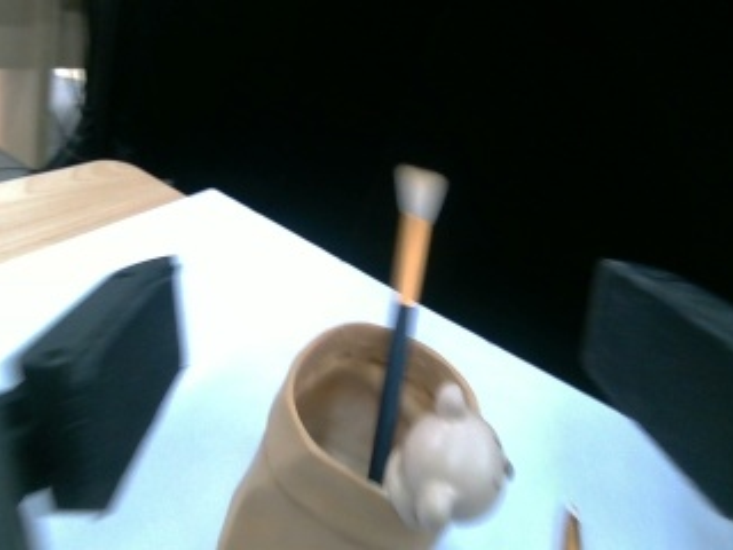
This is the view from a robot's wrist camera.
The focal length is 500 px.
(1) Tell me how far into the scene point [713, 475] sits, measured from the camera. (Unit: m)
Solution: Point [713, 475] sits about 0.069 metres away.
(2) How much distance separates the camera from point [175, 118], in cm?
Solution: Point [175, 118] sits about 120.3 centimetres away.
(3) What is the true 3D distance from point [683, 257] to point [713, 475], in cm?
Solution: Straight line: 89.3 centimetres.
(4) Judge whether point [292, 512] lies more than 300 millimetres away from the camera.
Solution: no
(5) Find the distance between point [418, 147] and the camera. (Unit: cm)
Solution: Point [418, 147] sits about 95.7 centimetres away.
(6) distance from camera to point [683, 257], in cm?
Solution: The depth is 83.1 centimetres.
